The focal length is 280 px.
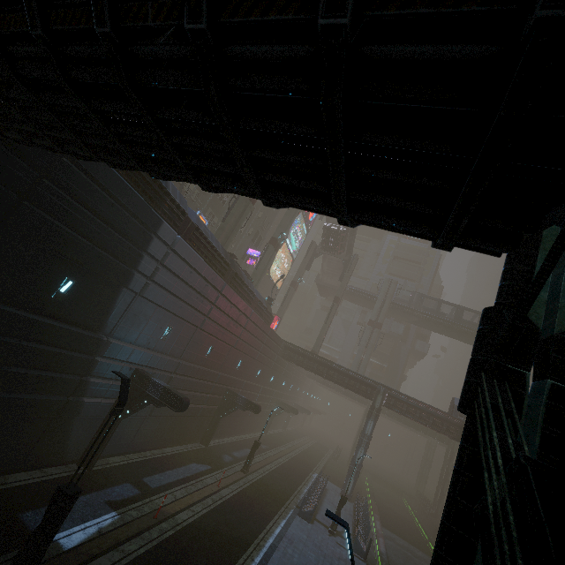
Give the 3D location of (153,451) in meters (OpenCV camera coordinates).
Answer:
(-8.57, 11.20, 18.72)

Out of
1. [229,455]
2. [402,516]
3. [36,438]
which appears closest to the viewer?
[36,438]

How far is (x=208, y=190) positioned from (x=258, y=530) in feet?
61.9

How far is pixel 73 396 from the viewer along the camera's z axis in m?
12.6

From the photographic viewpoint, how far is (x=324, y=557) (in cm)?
1642

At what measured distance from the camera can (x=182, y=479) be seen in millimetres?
17047

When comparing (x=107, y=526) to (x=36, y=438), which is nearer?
(x=107, y=526)

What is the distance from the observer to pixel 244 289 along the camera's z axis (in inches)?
945

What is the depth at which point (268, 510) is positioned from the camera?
18625 millimetres

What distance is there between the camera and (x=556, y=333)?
3139 millimetres

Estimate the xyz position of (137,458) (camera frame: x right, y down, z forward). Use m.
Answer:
(-8.67, 10.52, 16.88)

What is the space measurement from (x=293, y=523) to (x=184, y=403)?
489 inches

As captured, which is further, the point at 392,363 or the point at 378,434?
the point at 378,434

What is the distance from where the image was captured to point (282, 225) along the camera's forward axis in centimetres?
3528

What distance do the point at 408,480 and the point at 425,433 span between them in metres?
30.8

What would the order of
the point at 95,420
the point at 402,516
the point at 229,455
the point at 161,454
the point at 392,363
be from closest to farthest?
1. the point at 95,420
2. the point at 161,454
3. the point at 229,455
4. the point at 402,516
5. the point at 392,363

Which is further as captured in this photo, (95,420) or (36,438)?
(95,420)

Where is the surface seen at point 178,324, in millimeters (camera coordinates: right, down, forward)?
(-6374, 2577, 17359)

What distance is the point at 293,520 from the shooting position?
1900 cm

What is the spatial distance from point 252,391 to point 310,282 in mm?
47518

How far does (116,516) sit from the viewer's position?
1166 centimetres

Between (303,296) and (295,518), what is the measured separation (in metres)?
57.9

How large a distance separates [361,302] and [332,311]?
12094 mm
